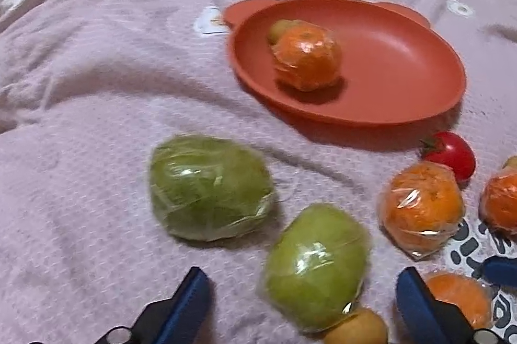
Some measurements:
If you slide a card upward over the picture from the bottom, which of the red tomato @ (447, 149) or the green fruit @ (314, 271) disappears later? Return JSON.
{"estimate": "the red tomato"}
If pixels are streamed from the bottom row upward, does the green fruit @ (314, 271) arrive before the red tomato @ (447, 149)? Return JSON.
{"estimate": "yes"}
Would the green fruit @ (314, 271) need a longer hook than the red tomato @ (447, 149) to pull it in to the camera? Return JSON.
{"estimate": "no"}
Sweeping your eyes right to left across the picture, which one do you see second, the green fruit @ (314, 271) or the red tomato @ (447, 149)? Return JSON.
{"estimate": "the green fruit"}
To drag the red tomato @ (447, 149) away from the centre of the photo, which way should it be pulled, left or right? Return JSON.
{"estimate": "right"}
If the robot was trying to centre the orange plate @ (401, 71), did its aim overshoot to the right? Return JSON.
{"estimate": "no"}
